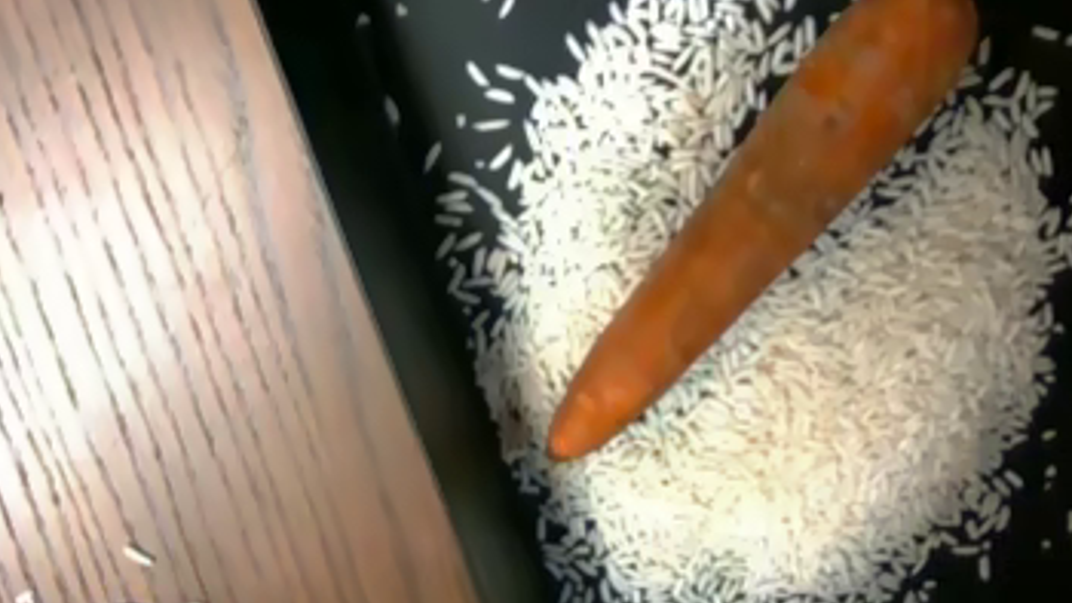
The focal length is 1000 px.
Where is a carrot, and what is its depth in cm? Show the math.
Position in the image: (871, 84)
Opposite edges: (717, 188), (796, 256)
Apparent span = √((796 − 717)² + (256 − 188)²) = 104 px
Real span ≈ 2.1 cm
Distance from the camera = focal length × real span ÷ apparent span = 1000 × 2.1 ÷ 104 = 20.2 cm
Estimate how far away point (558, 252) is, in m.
0.223
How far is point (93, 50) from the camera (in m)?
0.205
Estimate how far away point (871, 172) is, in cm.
20.3
